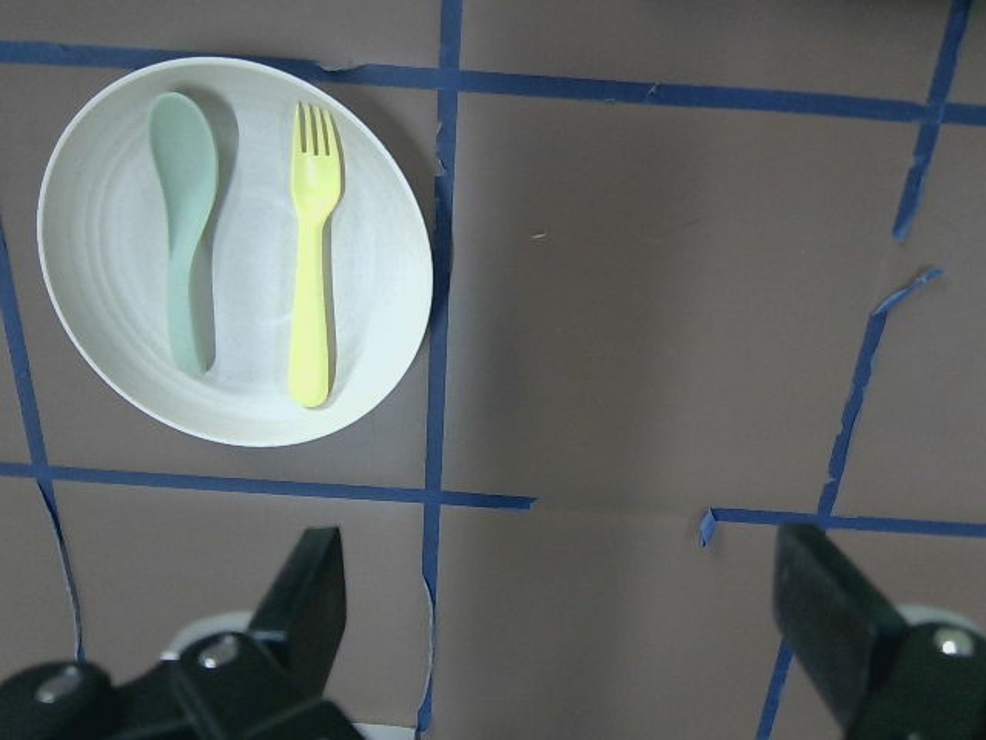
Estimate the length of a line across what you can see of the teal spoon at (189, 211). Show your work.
Physical size ≈ 14.6 cm
Edges: (178, 93), (205, 371)
Size in the image = √((205 − 178)² + (371 − 93)²) = 279 px
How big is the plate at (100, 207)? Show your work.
Physical size ≈ 20.0 cm
Edges: (86, 104), (381, 400)
Size in the image = √((381 − 86)² + (400 − 104)²) = 418 px
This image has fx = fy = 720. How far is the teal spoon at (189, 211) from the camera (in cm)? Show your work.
Distance = focal length × physical size / size in the image = 720 × 14.6 / 279 = 37.7 cm
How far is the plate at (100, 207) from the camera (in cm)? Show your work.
Distance = focal length × physical size / size in the image = 720 × 20.0 / 418 = 34.4 cm
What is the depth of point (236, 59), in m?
0.33
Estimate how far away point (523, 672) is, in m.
0.49
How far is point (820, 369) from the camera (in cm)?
40.4
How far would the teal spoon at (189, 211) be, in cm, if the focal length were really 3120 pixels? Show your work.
Distance = focal length × physical size / size in the image = 3120 × 14.6 / 279 = 163.3 cm
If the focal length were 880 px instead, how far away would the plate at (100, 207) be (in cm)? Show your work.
Distance = focal length × physical size / size in the image = 880 × 20.0 / 418 = 42.1 cm
